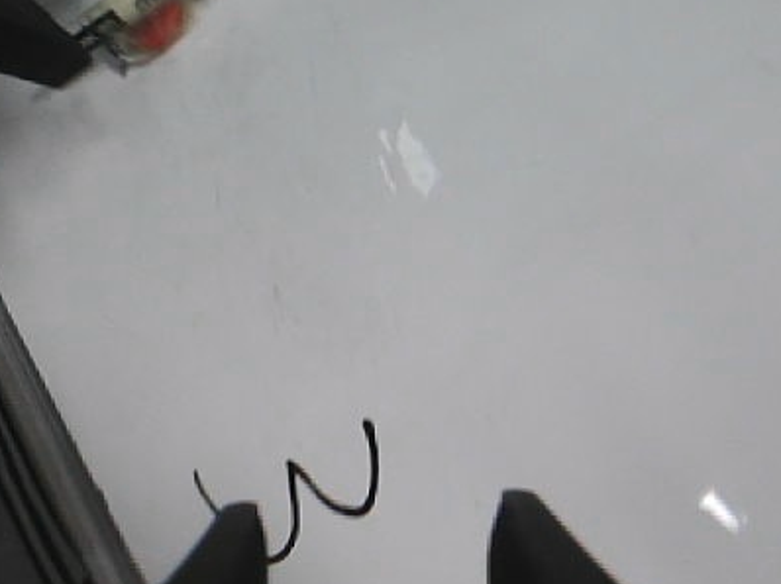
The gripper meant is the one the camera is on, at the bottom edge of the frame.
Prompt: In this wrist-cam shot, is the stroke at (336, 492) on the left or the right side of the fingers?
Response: left

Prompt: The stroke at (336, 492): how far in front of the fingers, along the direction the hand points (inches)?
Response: 8.2 in

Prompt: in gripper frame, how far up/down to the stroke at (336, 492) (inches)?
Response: 4.6 in down

